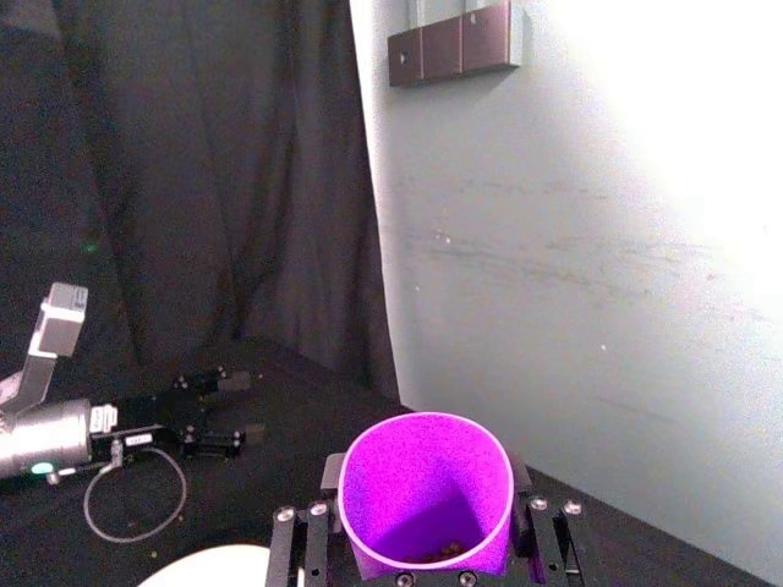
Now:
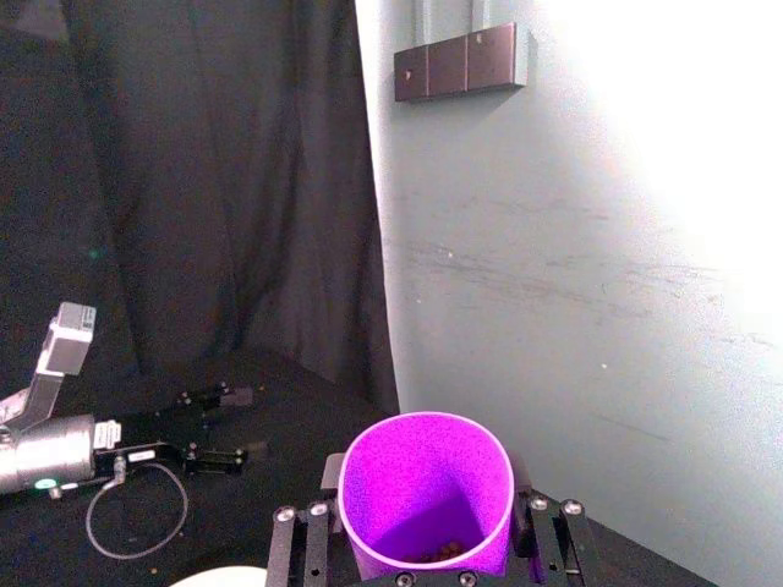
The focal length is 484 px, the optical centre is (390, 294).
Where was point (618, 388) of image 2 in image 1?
[618, 369]
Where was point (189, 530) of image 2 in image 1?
[187, 513]
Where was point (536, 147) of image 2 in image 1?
[532, 128]
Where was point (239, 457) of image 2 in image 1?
[237, 440]
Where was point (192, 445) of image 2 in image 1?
[190, 428]
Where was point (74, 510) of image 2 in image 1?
[71, 495]
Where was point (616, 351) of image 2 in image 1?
[615, 332]
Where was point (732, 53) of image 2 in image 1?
[730, 25]
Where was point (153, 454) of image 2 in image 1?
[150, 438]
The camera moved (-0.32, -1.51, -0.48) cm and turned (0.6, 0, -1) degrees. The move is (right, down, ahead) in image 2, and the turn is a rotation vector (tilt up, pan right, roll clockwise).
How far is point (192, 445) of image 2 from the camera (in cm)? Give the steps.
Match in image 1: (190, 428)
Lens distortion: small
Corrected for the turn = (190, 428) rotated by (-0.6, 0, 1) degrees = (187, 430)
Shift in y = 430 - 445 = -15 px
Pixels from centre = 430 - 294 = 136 px
Depth = (focal length × move down - pixels from centre × move ahead) / shift = (484 × (-1.51) - 136 × (-0.48)) / (-15) = (-730.84 - (-65.28)) / (-15) = -665.56 / (-15) = 44.4 cm
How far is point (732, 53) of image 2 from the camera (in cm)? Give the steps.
Match in image 1: (730, 25)
Lens distortion: small
Corrected for the turn = (730, 25) rotated by (-0.6, 0, 1) degrees = (733, 38)
Shift in y = 38 - 53 = -15 px
Pixels from centre = 38 - 294 = -256 px
Depth = (focal length × move down - pixels from centre × move ahead) / shift = (484 × (-1.51) - (-256) × (-0.48)) / (-15) = (-730.84 - 122.88) / (-15) = -853.72 / (-15) = 56.9 cm
